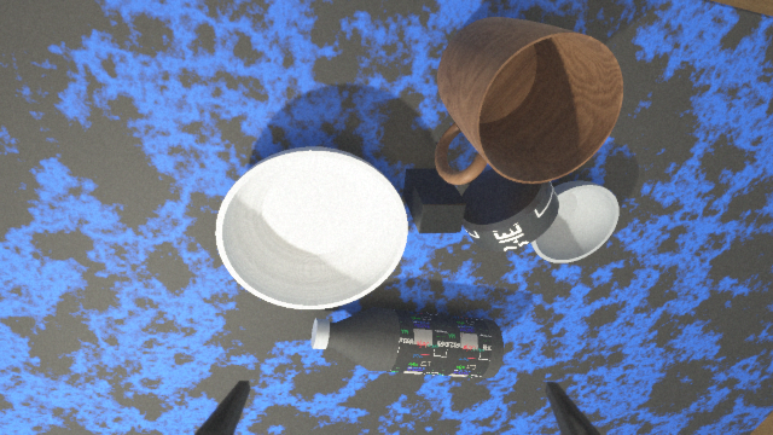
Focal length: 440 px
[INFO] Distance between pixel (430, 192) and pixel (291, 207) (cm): 13
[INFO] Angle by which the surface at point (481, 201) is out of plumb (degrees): 0
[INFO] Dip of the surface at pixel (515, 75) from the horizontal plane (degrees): 0
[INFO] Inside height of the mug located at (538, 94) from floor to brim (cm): 11
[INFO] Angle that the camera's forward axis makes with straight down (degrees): 33
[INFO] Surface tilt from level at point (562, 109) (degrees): 88
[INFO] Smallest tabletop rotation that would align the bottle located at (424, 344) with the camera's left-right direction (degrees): 16
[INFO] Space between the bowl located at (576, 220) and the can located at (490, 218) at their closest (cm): 1
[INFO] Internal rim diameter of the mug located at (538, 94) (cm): 9
